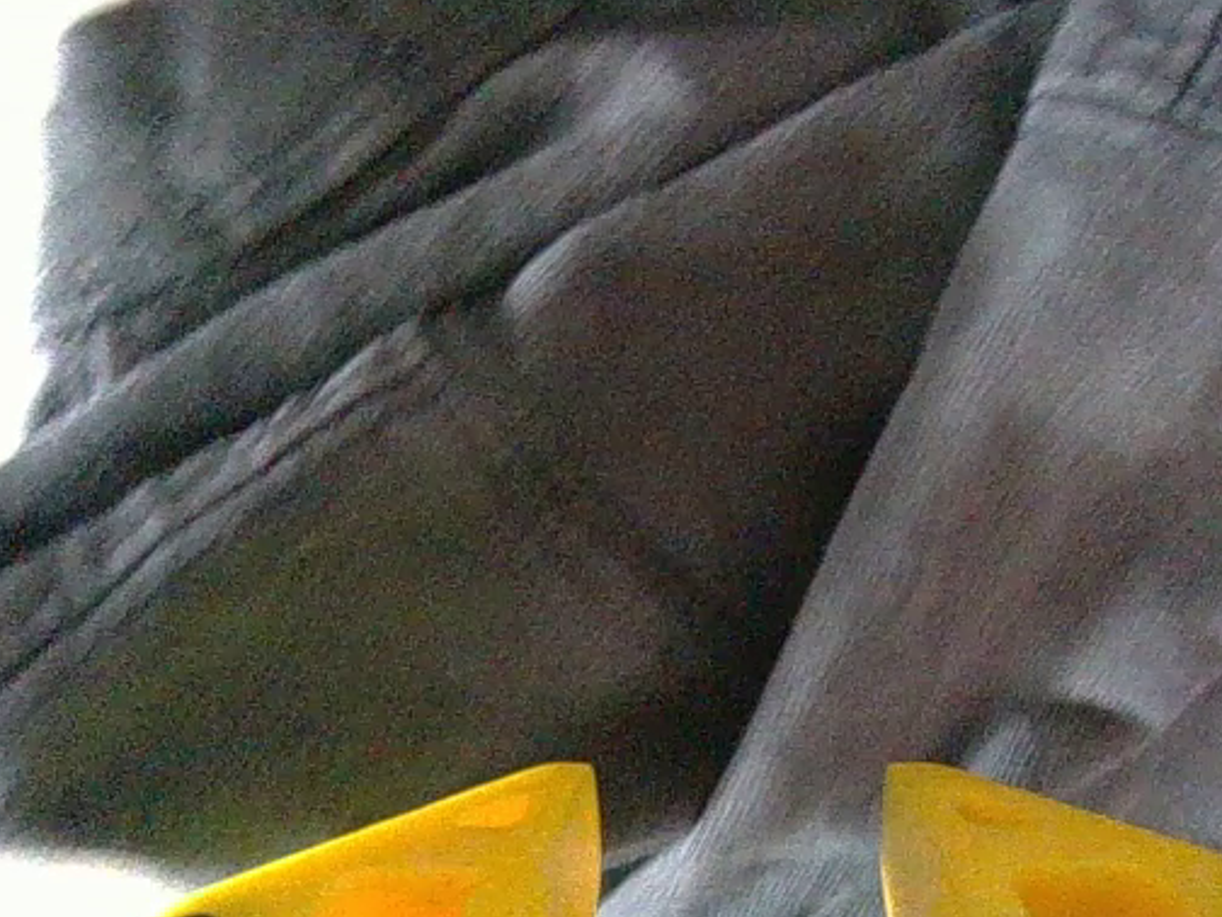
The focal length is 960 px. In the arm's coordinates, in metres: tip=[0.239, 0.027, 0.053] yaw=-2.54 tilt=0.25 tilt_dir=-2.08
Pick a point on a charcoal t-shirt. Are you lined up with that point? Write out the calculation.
Charcoal t-shirt: pixel (697, 355)
Where the gripper would land: (721, 757)
Error right in the picture ≈ 0.001 m
Error up in the picture ≈ 0.039 m
Picture right, in the arm's axes = (cos(yaw), sin(yaw)) = (cos(-2.54), sin(-2.54)) = (-0.824, -0.566)
Picture up, in the arm's axes = (-sin(yaw), cos(yaw)) = (0.566, -0.824)
Move = error right × picture right + error up × picture up = 0.001 × (-0.824, -0.566) + 0.039 × (0.566, -0.824) = (0.021, -0.033) m
New position = tip + move = (0.239, 0.027) + (0.021, -0.033) = (0.260, -0.006) m
Length of the move = √(0.021² + (-0.033)²) = 0.039 m
Lined up (within 0.02 m)? 0.039 ≥ 0.02, so no
